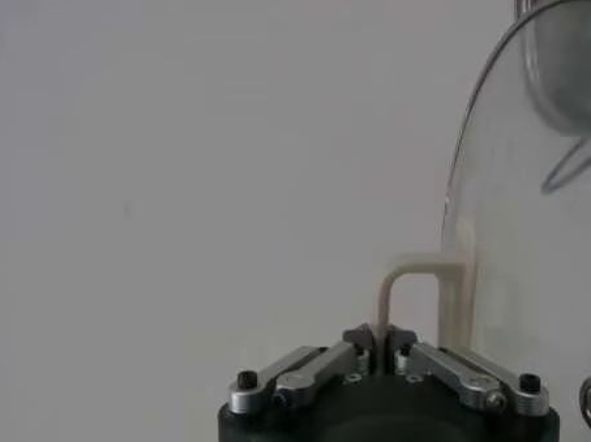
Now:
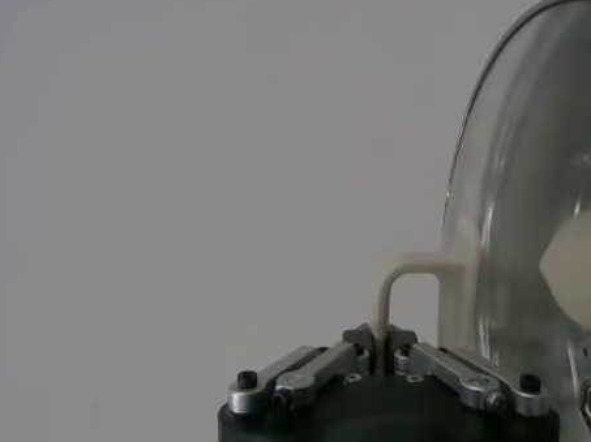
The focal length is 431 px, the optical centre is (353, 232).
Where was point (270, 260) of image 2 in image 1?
[297, 56]
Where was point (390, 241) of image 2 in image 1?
[416, 38]
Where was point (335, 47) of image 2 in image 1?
out of view
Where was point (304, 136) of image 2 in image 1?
out of view
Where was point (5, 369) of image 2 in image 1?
[33, 172]
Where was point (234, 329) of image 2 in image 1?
[259, 130]
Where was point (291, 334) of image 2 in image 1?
[315, 135]
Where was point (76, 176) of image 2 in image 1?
out of view
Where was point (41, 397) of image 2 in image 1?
[66, 201]
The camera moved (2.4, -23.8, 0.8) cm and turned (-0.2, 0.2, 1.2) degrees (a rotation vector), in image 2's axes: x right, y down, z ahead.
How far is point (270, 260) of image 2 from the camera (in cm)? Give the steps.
In image 1: (297, 56)
Lens distortion: small
Corrected for the turn = (297, 56) rotated by (0.2, -0.2, -1.2) degrees = (292, 55)
Disparity in y = 55 - 260 = -205 px
Pixels from centre = 55 - 232 = -177 px
Depth = (focal length × move down - pixels from centre × move ahead) / disparity = (431 × (-23.8) - (-177) × 0.8) / (-205) = (-10257.8 - (-141.6)) / (-205) = -10116.2 / (-205) = 49.3 cm
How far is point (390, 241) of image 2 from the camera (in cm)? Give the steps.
In image 1: (416, 38)
Lens distortion: small
Corrected for the turn = (416, 38) rotated by (0.2, -0.2, -1.2) degrees = (410, 35)
Disparity in y = 35 - 241 = -206 px
Pixels from centre = 35 - 232 = -197 px
Depth = (focal length × move down - pixels from centre × move ahead) / disparity = (431 × (-23.8) - (-197) × 0.8) / (-206) = (-10257.8 - (-157.6)) / (-206) = -10100.2 / (-206) = 49.0 cm
